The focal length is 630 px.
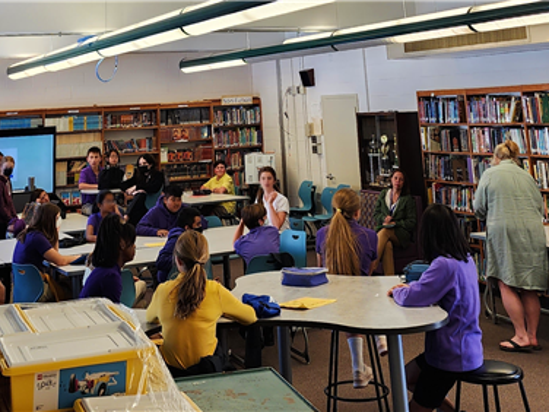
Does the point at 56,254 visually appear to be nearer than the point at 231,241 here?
Yes

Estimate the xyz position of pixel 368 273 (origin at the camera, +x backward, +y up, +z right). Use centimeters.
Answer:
(-458, -48, 66)

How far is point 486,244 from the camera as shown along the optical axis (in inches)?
212

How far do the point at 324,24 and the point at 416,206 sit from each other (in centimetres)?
280

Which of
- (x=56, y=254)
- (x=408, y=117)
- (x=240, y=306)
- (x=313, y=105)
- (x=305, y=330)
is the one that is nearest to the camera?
(x=240, y=306)

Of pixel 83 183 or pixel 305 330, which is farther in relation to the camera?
pixel 83 183

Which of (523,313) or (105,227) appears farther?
(523,313)

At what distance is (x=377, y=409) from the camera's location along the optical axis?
13.1 feet

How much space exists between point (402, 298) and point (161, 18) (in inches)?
102

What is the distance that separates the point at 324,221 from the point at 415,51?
9.37 feet

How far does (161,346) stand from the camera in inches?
119

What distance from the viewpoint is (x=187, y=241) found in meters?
3.00

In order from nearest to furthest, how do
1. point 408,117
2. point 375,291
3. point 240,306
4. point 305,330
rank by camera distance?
point 240,306
point 375,291
point 305,330
point 408,117

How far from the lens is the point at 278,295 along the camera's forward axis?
359cm

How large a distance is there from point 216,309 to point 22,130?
863 centimetres

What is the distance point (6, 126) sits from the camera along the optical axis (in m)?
10.6

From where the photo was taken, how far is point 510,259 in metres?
5.15

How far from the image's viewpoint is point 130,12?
764cm

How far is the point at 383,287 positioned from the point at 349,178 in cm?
585

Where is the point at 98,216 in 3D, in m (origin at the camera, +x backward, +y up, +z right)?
(-5.98, -0.11, -1.70)

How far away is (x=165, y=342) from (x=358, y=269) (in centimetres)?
178

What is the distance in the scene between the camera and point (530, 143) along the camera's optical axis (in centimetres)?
657

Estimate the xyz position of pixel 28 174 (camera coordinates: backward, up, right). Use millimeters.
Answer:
(-10543, 542, -4236)
